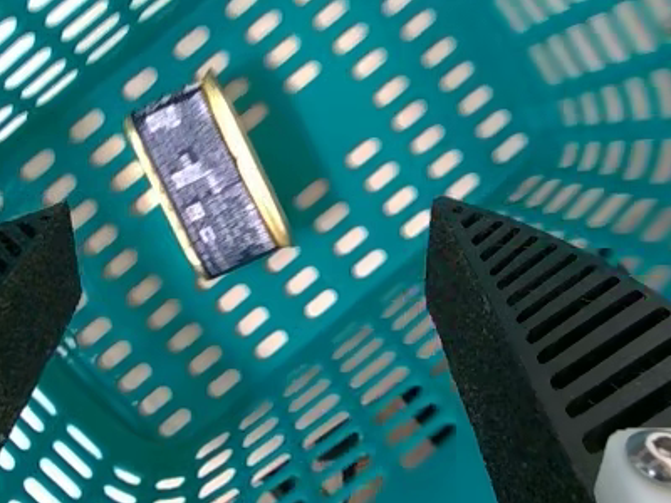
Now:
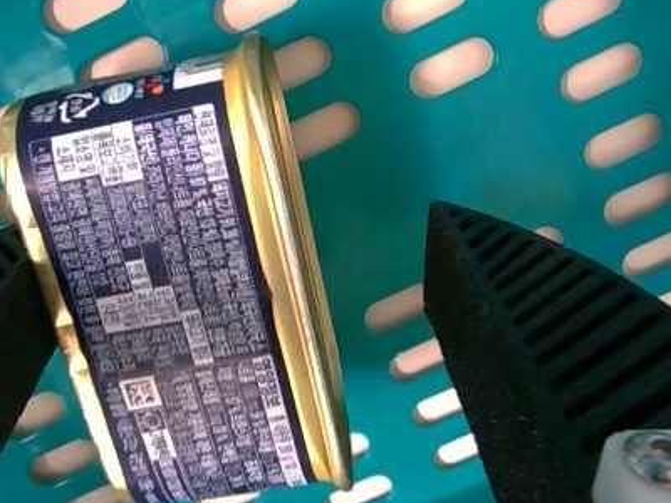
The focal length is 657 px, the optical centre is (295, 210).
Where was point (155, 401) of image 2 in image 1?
[202, 214]
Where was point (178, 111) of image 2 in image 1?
[188, 97]
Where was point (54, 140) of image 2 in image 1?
[146, 118]
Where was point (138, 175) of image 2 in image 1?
[178, 123]
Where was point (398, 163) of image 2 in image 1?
[290, 124]
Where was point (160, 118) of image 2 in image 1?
[182, 101]
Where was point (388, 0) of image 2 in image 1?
[266, 55]
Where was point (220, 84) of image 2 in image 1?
[201, 85]
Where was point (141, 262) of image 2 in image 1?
[186, 155]
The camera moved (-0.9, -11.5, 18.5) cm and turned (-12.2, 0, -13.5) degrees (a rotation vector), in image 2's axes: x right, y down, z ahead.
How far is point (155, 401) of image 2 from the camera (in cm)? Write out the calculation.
Match in image 1: (202, 214)
Lens distortion: small
With the camera's turn undone = (202, 214) rotated by (12.2, 0, 13.5) degrees = (218, 51)
Parallax in y = 51 - 401 = -350 px
Pixels from centre = 51 - 210 = -159 px
Depth = (focal length * move down - pixels from centre * move ahead) / parallax = (657 * (-11.5) - (-159) * 18.5) / (-350) = (-7555.5 - (-2941.5)) / (-350) = -4614 / (-350) = 13.2 cm
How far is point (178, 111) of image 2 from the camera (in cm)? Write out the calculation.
Match in image 1: (188, 97)
Lens distortion: small
With the camera's turn undone = (188, 97) rotated by (12.2, 0, 13.5) degrees = (229, -78)
Parallax in y = -78 - 111 = -189 px
Pixels from centre = -78 - 210 = -288 px
Depth = (focal length * move down - pixels from centre * move ahead) / parallax = (657 * (-11.5) - (-288) * 18.5) / (-189) = (-7555.5 - (-5328)) / (-189) = -2227.5 / (-189) = 11.8 cm
